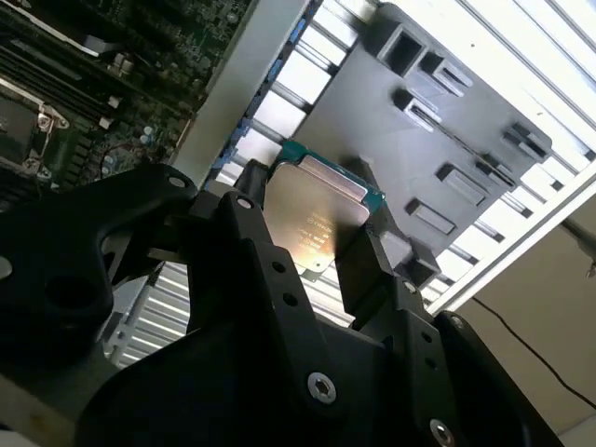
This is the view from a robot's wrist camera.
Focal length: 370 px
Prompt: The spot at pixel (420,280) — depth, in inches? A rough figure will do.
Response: 16 in.

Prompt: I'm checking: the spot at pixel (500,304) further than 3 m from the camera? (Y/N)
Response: N.

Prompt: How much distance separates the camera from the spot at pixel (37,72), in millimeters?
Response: 292 mm.

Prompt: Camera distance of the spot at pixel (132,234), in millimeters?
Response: 89 mm.

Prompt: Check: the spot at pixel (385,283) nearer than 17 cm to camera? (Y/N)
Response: Y.

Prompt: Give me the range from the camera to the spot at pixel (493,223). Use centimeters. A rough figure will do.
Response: 41 cm.

